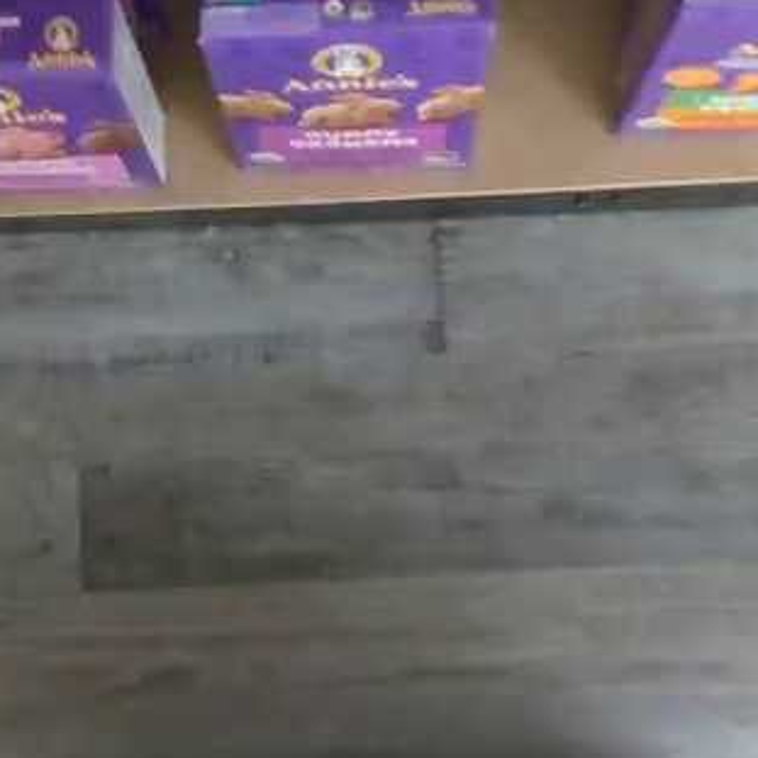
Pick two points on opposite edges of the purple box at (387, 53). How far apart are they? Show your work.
True size: about 13.8 cm
Opposite edges: (205, 53), (491, 53)
Size in pixels = 491 - 205 = 286 px
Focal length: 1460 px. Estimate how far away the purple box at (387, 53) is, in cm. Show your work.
Depth = focal length * true size / size in pixels = 1460 * 13.8 / 286 = 70.4 cm
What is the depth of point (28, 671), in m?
0.949
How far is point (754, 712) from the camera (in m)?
0.908
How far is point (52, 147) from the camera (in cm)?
79.9
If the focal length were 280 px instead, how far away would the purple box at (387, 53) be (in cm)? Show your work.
Depth = focal length * true size / size in pixels = 280 * 13.8 / 286 = 13.5 cm
